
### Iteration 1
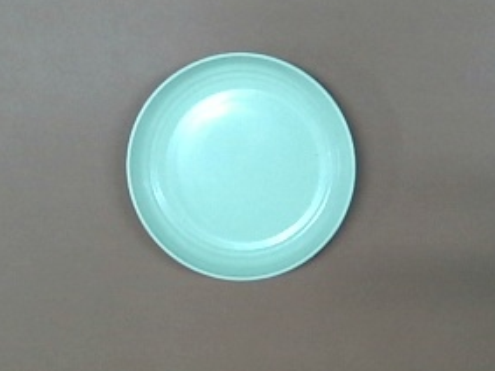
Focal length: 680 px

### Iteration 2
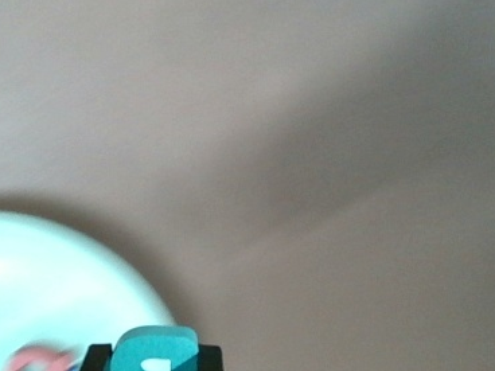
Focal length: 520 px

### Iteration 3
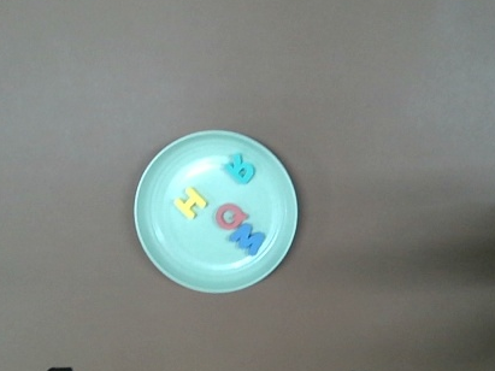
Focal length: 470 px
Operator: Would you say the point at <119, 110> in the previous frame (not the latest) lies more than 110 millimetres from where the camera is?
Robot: yes
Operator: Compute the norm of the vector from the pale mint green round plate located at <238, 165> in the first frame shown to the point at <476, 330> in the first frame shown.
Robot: Straight-line distance, the pale mint green round plate located at <238, 165> in the first frame shown to the point at <476, 330> in the first frame shown: 266 millimetres.
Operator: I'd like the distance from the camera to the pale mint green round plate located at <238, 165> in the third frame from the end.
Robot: The range from the camera to the pale mint green round plate located at <238, 165> in the third frame from the end is 610 millimetres.
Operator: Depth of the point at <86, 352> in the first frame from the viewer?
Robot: The camera sees the point at <86, 352> in the first frame at a depth of 647 millimetres.
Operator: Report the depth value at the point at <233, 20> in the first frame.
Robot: Relative to the camera, the point at <233, 20> in the first frame sits at a depth of 598 millimetres.
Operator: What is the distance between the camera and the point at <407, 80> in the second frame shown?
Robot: As far as I can tell, the point at <407, 80> in the second frame shown is 273 millimetres from the camera.
